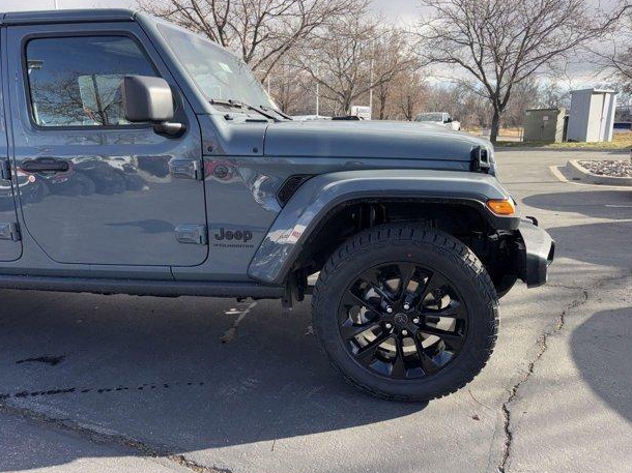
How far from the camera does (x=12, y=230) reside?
2974mm

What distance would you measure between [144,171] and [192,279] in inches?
25.9

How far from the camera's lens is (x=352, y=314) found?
278 cm

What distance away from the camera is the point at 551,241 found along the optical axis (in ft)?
9.74

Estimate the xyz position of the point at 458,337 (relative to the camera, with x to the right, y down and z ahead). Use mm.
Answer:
(747, 532, 2661)

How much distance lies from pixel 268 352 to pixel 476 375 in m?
1.38

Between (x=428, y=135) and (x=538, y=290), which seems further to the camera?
(x=538, y=290)

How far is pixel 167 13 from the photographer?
1318cm

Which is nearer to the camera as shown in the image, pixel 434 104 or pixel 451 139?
pixel 451 139

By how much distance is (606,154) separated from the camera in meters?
17.7

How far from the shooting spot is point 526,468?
7.44ft

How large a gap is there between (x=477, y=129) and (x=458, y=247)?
55498 mm

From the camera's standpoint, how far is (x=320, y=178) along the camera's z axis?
8.53 ft

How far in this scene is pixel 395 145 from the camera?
2650 millimetres

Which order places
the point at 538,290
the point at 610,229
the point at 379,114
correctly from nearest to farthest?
the point at 538,290 → the point at 610,229 → the point at 379,114

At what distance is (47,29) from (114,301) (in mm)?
2322

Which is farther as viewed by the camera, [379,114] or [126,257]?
[379,114]

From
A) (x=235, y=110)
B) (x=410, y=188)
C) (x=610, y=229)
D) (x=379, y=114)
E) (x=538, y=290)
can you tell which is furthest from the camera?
(x=379, y=114)

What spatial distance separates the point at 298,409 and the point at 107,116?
1.96 meters

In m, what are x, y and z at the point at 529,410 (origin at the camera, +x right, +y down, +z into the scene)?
(1.13, 0.92, 2.70)

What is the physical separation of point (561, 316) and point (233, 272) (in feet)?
8.51

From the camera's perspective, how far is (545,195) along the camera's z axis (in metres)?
9.48

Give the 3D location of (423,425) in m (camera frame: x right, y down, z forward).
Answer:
(0.55, 0.97, 2.60)
